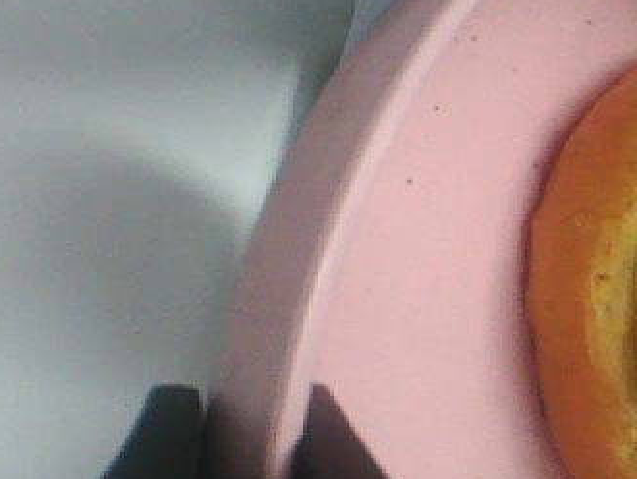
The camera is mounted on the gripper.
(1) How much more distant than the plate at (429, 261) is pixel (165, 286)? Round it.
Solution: 0.18 meters
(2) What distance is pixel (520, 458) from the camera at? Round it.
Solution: 0.17 meters
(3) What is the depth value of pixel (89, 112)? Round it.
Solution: 0.31 meters
